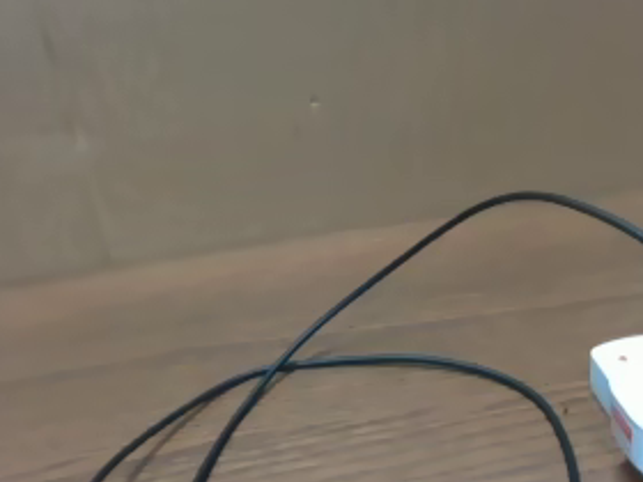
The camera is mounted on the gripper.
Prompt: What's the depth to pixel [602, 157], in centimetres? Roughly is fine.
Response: About 62 cm

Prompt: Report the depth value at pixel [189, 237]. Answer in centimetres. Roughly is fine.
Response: About 64 cm

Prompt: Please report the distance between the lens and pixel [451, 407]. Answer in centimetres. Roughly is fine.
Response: About 40 cm

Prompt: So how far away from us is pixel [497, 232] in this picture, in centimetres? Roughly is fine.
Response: About 59 cm

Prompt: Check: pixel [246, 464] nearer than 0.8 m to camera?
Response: Yes

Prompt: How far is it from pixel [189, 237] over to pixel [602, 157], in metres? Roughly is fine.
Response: About 0.36 m

